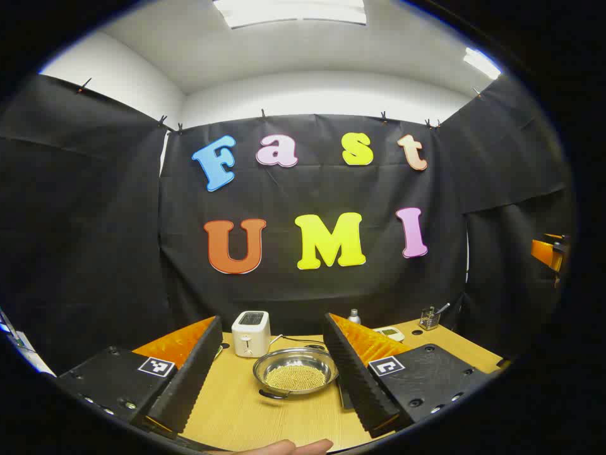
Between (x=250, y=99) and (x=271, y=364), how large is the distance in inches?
80.35

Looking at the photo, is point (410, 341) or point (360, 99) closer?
point (410, 341)

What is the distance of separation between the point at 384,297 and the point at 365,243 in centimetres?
34.2

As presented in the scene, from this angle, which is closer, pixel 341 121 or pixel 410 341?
pixel 410 341

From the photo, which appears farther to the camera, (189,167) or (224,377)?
(189,167)

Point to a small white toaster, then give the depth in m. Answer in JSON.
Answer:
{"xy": [250, 333], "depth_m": 0.581}

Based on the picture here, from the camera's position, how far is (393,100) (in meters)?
1.25

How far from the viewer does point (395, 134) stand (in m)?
1.12

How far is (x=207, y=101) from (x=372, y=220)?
1.81 m

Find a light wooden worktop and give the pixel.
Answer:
(234, 411)

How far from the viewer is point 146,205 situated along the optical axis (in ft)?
2.56

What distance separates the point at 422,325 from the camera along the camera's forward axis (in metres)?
0.71

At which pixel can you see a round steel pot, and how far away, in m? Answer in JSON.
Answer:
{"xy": [295, 373], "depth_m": 0.498}

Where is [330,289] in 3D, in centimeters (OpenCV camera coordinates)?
(14.3, 34.6, 96.2)

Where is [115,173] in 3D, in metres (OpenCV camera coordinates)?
(-0.843, -0.296, 0.593)

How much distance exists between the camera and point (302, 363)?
53.8cm

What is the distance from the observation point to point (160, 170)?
88.5 cm

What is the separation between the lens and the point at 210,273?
0.90 meters

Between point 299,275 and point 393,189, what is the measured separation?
2.415 ft

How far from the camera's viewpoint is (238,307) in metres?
0.90
